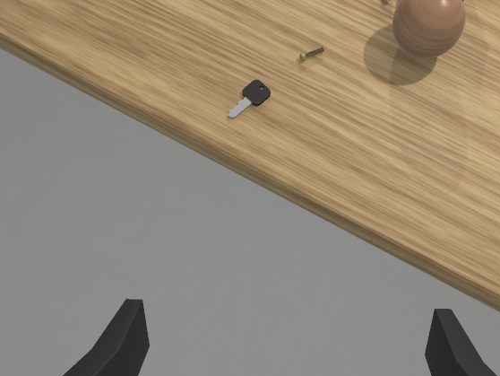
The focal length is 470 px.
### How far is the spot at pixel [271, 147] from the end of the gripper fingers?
25.8 cm

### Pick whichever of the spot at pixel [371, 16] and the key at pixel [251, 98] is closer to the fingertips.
the key at pixel [251, 98]

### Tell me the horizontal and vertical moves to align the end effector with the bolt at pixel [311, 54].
1.4 cm right, 1.8 cm up

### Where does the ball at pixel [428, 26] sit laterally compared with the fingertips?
10.1 cm right

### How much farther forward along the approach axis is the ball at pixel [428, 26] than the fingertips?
28.9 cm

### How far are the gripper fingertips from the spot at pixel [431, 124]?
30.6 cm

